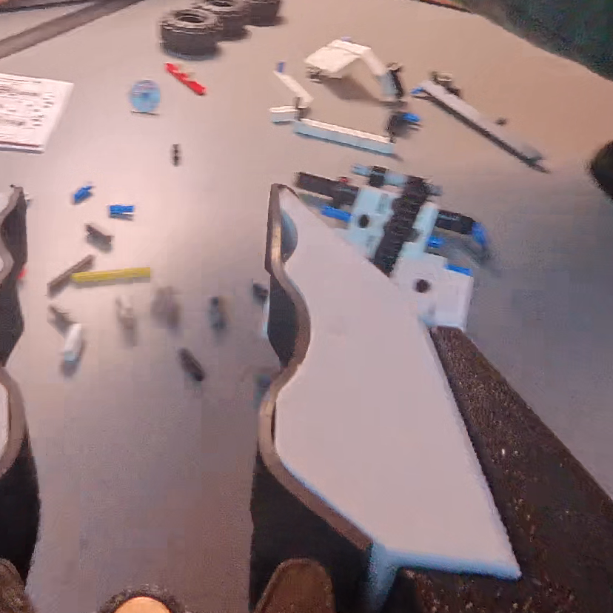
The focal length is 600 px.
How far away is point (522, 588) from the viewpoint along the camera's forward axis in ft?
0.23

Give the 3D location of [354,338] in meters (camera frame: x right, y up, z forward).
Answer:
(0.006, -0.004, 0.096)

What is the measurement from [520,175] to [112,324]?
0.30m

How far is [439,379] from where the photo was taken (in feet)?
0.30

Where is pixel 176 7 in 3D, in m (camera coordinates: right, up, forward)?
(-0.138, 0.314, 0.587)

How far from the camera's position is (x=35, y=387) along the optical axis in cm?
22.7

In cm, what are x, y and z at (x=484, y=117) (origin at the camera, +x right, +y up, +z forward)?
(12.1, 14.1, 47.3)

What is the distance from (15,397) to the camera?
7.4cm

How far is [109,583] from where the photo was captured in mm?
186

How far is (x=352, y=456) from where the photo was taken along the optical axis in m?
0.08

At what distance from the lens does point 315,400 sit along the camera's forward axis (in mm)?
84

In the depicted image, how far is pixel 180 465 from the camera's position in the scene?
0.22 m

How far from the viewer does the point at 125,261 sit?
292 mm
